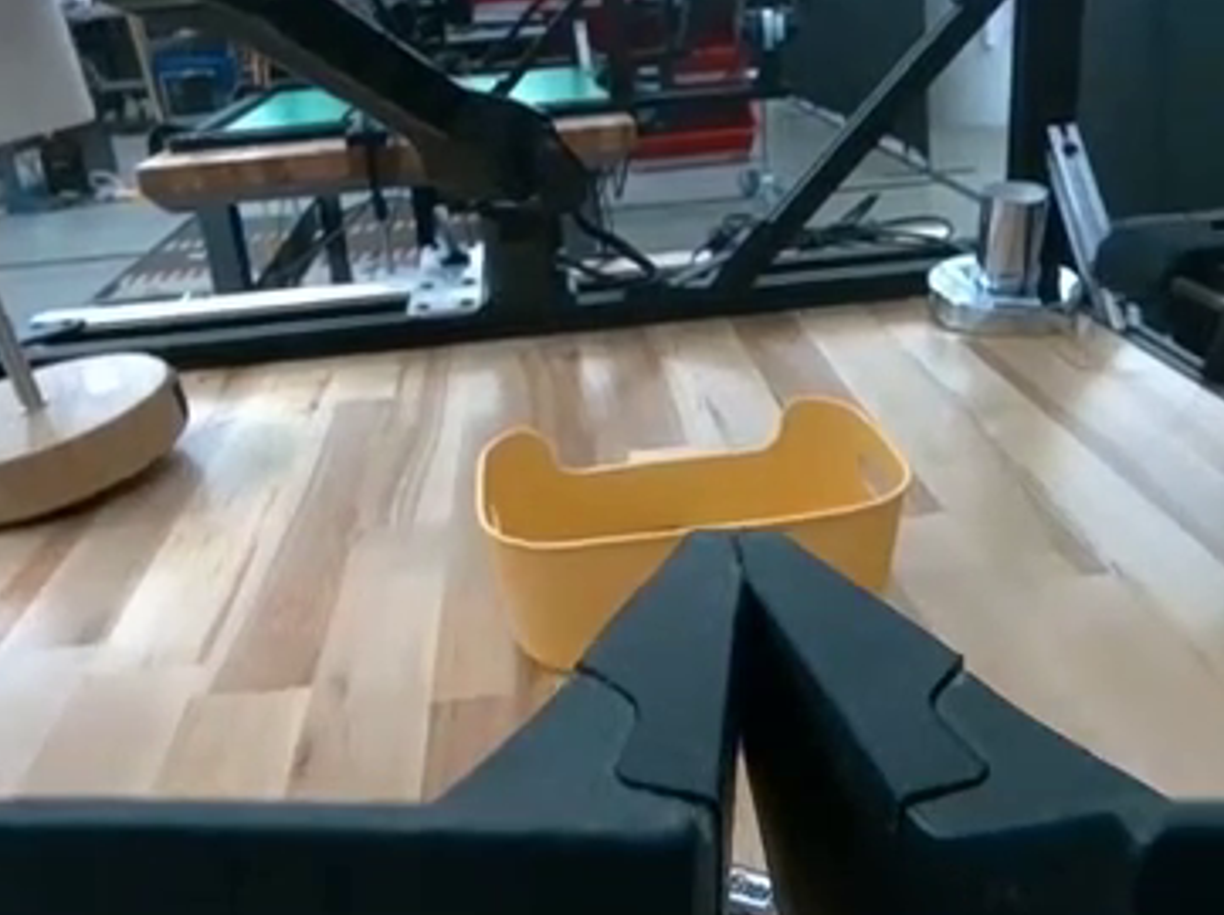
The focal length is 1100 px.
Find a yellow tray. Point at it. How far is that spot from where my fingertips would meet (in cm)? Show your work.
Where the fingertips would meet: pixel (748, 583), depth ~ 11.0 cm
Yellow tray: pixel (588, 554), depth ~ 37.1 cm
Ahead = object depth - fingertip depth = 37.1 - 11.0 = 26.1 cm
Right of the fingertips ~ -3.0 cm
Down from the fingertips ~ 3.6 cm
Straight-line distance = sqrt(ahead**2 + right**2 + down**2) = sqrt(26.1**2 + (-3.0)**2 + 3.6**2) = 26.5 cm
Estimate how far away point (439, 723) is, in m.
0.376
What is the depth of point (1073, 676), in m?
0.375
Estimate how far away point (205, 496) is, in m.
0.553
